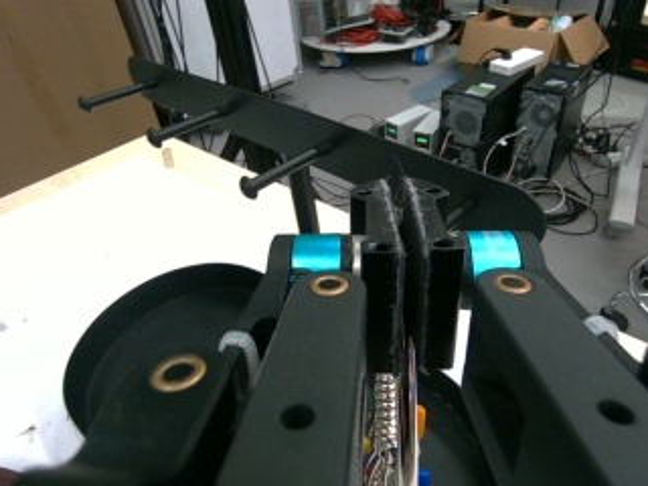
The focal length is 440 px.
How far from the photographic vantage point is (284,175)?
17.2cm

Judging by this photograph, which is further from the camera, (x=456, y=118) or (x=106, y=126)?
(x=106, y=126)

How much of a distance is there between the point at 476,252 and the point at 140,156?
591 mm

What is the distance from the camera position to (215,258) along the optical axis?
1.378 feet

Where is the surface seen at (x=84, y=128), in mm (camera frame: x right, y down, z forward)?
(-899, -432, 1730)

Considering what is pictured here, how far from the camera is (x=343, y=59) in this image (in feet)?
9.047

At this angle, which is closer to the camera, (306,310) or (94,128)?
(306,310)

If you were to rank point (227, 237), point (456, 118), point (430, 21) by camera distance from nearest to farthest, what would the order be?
point (227, 237)
point (456, 118)
point (430, 21)

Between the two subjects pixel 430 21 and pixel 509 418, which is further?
pixel 430 21

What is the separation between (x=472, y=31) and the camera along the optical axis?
231.4 centimetres

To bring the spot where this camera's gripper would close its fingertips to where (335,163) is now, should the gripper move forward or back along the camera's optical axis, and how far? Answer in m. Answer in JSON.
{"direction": "forward", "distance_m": 0.073}

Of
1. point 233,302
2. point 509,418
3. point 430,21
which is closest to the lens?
point 509,418

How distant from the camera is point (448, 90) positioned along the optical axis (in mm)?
1418

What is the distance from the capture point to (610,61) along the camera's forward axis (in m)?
2.185

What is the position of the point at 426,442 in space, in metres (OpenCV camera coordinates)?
(0.061, 0.118, 0.256)

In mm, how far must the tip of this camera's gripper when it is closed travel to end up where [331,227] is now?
344

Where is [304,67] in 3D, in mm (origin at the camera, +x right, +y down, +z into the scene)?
(-115, -1103, 2784)

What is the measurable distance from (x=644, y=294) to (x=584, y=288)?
0.507ft

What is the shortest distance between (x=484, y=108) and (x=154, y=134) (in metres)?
1.339

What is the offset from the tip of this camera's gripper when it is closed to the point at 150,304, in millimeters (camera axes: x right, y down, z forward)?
(-157, 43, 255)

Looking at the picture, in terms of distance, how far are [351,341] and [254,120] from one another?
0.168m

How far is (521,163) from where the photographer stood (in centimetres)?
152.3

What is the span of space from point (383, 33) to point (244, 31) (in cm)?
166.0

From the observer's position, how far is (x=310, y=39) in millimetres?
2764

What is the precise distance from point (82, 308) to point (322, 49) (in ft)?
8.601

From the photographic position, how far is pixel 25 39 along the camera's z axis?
1.502m

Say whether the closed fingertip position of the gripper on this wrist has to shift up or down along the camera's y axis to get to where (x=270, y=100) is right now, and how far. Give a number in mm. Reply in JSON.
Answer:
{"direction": "up", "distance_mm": 70}
